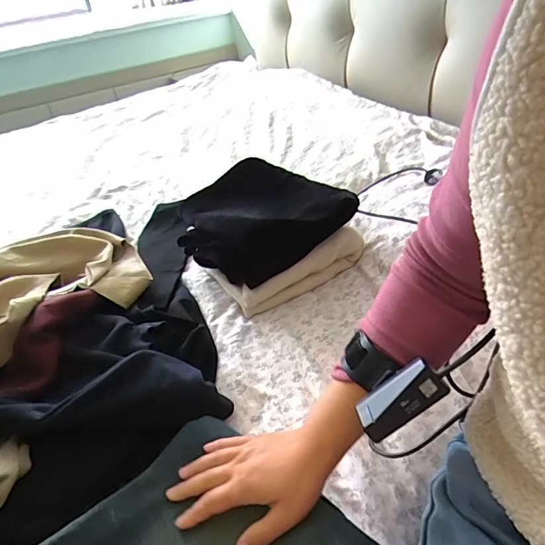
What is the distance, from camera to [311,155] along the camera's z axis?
0.932 m

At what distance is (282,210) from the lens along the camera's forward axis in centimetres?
66.4

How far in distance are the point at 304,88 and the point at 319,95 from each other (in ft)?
0.222

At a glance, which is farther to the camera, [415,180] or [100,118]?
[100,118]

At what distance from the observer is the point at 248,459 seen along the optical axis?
0.405 m

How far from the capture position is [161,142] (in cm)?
124.1

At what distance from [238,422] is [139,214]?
1.943 feet

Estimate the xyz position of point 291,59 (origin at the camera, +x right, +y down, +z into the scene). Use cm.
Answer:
(7.1, -79.8, 162.0)

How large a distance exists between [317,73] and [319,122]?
0.352 m

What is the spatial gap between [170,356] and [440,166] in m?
0.569

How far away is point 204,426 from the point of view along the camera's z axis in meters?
0.481

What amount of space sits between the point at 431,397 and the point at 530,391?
14.0cm

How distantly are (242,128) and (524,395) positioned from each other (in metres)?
1.044

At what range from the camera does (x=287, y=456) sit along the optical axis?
38.7 cm

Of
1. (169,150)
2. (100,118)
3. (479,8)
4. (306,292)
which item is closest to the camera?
(306,292)

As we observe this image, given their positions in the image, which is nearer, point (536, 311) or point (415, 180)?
point (536, 311)

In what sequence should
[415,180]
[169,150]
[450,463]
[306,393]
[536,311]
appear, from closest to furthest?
[536,311] → [450,463] → [306,393] → [415,180] → [169,150]

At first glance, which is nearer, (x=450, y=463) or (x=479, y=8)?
(x=450, y=463)

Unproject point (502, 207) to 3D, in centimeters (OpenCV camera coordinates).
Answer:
(10.1, -2.9, 19.0)

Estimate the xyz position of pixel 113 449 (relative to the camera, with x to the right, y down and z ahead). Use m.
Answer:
(-0.178, 0.199, 0.485)

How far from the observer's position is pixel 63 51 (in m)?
1.956

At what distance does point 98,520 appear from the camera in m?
0.395

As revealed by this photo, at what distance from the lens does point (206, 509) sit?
15.62 inches
